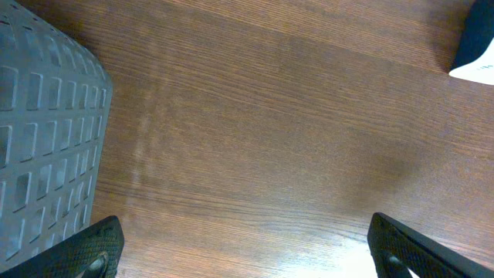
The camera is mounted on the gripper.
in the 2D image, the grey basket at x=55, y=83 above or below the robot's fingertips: Above.
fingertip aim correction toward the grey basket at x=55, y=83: 15.6 cm to the left, 2.4 cm up.
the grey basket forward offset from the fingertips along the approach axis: 13.0 cm.
